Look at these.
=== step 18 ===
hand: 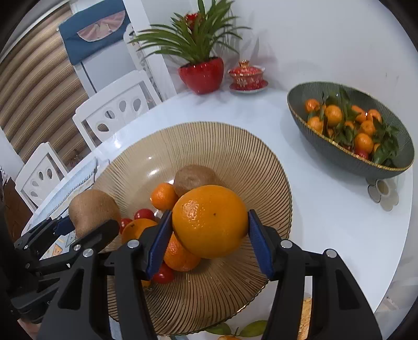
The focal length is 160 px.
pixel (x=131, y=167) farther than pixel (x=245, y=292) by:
6.0 in.
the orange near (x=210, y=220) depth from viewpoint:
3.8 in.
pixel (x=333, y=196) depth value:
6.9 in.
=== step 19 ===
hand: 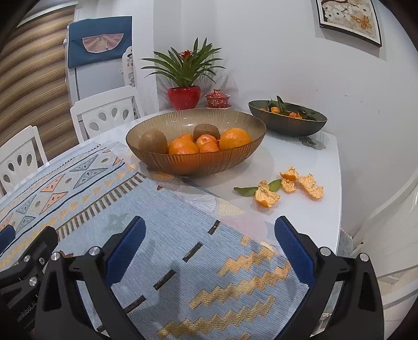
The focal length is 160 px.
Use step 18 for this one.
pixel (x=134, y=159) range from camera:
9.8 in.
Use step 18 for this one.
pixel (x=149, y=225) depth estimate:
6.6 in.
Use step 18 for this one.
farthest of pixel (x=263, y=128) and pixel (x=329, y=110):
Pixel (x=263, y=128).
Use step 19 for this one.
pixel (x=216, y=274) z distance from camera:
4.9 in.
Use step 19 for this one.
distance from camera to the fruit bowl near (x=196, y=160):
7.9 in.
